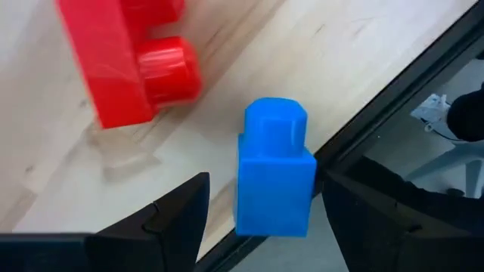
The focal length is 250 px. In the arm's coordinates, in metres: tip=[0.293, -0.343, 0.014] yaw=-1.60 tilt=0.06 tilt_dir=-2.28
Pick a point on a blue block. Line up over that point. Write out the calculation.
Blue block: at (276, 177)
Spot straight below the gripper: (266, 181)
Error right in the picture ≈ 0.002 m
Error up in the picture ≈ 0.007 m
Picture right, in the arm's axes = (cos(yaw), sin(yaw)) = (cos(-1.60), sin(-1.60)) = (-0.029, -1.000)
Picture up, in the arm's axes = (-sin(yaw), cos(yaw)) = (1.000, -0.029)
Move = error right · picture right + error up · picture up = 0.002 · (-0.029, -1.000) + 0.007 · (1.000, -0.029) = (0.007, -0.002) m
Goal = tip + move = (0.293, -0.343) + (0.007, -0.002) = (0.300, -0.345) m
Length of the move = √(0.007² + (-0.002)²) = 0.007 m
Lined up to begin with (within 0.02 m)? 0.007 < 0.02, so yes
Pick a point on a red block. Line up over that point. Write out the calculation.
Red block: at (124, 61)
Spot straight below the gripper: (266, 181)
Error right in the picture ≈ -0.052 m
Error up in the picture ≈ 0.052 m
Picture right, in the arm's axes = (cos(yaw), sin(yaw)) = (cos(-1.60), sin(-1.60)) = (-0.029, -1.000)
Picture up, in the arm's axes = (-sin(yaw), cos(yaw)) = (1.000, -0.029)
Move = error right · picture right + error up · picture up = -0.052 · (-0.029, -1.000) + 0.052 · (1.000, -0.029) = (0.054, 0.050) m
Goal = tip + move = (0.293, -0.343) + (0.054, 0.050) = (0.347, -0.293) m
Length of the move = √(0.054² + 0.050²) = 0.074 m
Lined up to begin with (within 0.02 m)? 0.074 ≥ 0.02, so no
